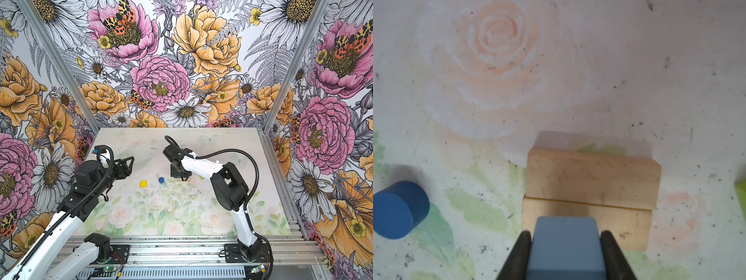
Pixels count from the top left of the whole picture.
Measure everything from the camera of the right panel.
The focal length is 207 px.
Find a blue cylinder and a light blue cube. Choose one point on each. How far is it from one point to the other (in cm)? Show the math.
Blue cylinder: pixel (396, 210), depth ≈ 12.4 cm
Light blue cube: pixel (564, 248), depth ≈ 8.3 cm
Offset in the image plane ≈ 10.1 cm
Depth offset = 12.4 - 8.3 = 4.1 cm
Distance = sqrt(offset in the image plane^2 + depth offset^2) = sqrt(10.1^2 + 4.1^2) = 10.9 cm
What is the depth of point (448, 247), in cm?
14.4
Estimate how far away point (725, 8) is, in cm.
11.3
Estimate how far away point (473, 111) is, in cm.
12.9
